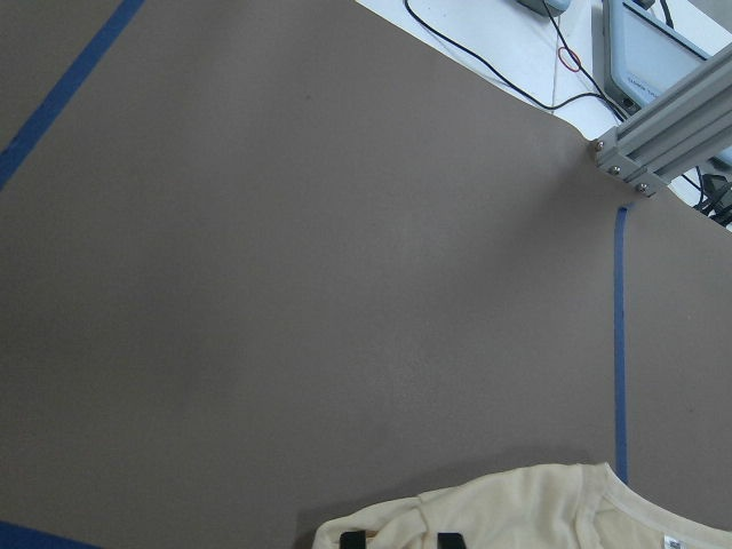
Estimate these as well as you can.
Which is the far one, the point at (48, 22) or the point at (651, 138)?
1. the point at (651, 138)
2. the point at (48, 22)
1
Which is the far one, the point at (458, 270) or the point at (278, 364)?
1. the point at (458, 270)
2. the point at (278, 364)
1
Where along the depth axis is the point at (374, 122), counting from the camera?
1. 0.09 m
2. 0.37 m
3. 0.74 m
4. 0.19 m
2
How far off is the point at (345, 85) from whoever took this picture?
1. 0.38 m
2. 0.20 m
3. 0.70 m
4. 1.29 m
1
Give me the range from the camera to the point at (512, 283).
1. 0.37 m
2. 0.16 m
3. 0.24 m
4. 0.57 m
1
